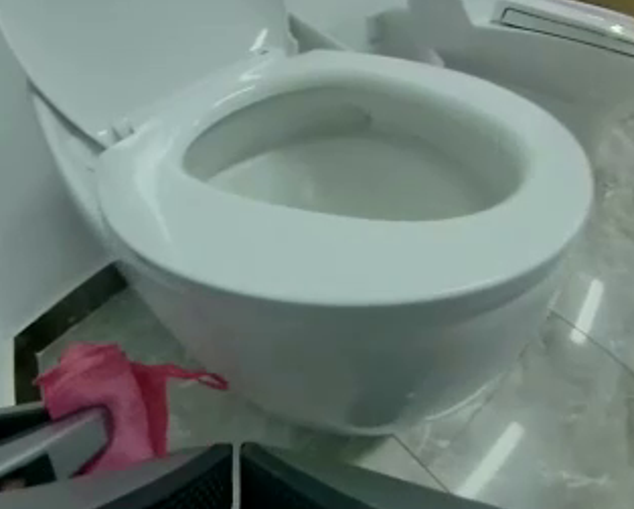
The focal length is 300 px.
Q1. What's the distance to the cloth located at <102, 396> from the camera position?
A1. ~15.4 cm.

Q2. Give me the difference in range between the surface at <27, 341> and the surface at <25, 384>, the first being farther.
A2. ~10.0 cm.

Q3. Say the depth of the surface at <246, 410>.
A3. ~47.9 cm.

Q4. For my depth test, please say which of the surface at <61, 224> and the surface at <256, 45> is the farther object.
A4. The surface at <61, 224>.

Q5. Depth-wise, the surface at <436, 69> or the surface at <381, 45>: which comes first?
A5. The surface at <436, 69>.

